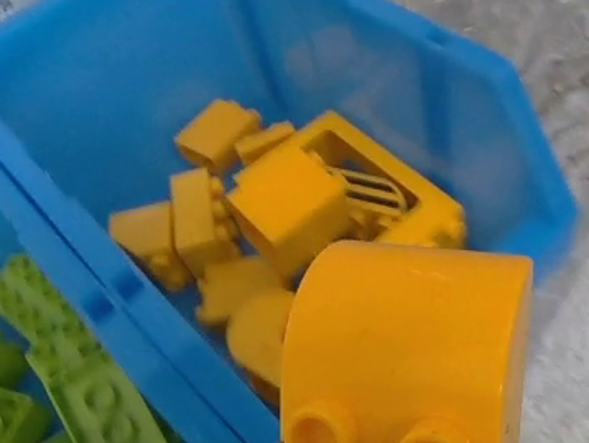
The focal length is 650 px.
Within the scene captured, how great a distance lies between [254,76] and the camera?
0.396 meters

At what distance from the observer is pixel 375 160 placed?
315 mm

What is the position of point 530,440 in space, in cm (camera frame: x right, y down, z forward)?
(9.6, 9.0, 24.9)

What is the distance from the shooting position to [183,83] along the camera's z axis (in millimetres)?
375

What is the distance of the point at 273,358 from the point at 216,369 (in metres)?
0.072

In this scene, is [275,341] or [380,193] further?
[380,193]

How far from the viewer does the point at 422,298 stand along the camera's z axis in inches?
3.28

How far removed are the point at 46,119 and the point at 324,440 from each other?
0.962ft

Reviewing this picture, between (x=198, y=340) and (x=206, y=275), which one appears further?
(x=206, y=275)

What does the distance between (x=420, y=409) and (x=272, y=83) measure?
32.9 cm

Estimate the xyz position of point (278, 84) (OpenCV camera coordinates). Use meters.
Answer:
(-0.008, -0.078, 0.382)

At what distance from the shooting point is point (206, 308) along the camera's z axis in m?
0.306

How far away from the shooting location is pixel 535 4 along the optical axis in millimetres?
411

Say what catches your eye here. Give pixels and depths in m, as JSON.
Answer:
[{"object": "lime bricks", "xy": [32, 433], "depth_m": 0.292}, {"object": "divider", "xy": [50, 262], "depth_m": 0.218}]

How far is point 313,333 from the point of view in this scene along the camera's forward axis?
3.40 inches

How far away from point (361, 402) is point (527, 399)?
8.10 inches

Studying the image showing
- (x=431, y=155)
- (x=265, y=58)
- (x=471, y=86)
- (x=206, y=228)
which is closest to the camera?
(x=471, y=86)

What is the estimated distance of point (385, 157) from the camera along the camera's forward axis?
12.38 inches
